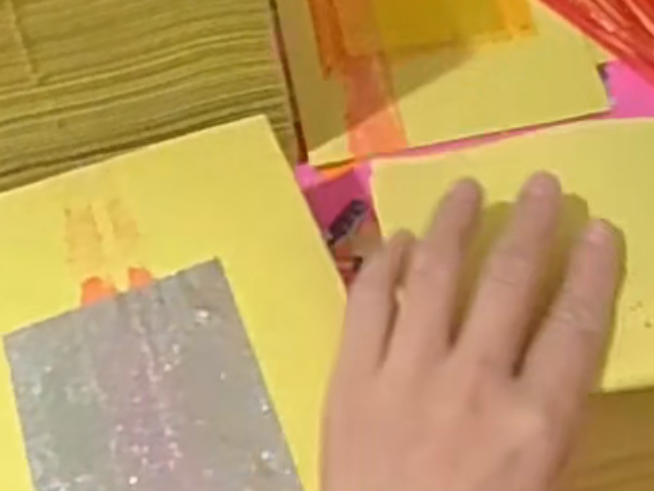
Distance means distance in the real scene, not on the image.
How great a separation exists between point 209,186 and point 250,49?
0.072m

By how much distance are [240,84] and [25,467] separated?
19.7 centimetres

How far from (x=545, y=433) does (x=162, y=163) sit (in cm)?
22.6

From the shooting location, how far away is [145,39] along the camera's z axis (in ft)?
1.487

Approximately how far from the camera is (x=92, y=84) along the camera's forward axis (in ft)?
1.525

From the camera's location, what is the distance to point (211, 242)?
17.32 inches

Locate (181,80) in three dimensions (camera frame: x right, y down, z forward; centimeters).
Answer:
(-6.6, -7.5, 48.1)

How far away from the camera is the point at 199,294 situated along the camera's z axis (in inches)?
16.92

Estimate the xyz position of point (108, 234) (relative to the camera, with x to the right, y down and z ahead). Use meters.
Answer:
(-0.091, -0.005, 0.445)

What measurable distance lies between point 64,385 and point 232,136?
0.420 feet

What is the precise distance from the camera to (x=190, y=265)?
43.6 cm

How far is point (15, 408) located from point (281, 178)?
0.142 meters

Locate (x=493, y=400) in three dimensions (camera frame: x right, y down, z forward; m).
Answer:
(0.048, 0.044, 0.300)

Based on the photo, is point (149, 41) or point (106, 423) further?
point (149, 41)

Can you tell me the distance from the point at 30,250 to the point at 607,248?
0.236 m

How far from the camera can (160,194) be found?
452 mm

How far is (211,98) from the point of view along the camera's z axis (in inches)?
19.43

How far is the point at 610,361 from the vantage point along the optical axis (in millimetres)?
331

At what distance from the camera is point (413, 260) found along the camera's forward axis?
1.048 feet
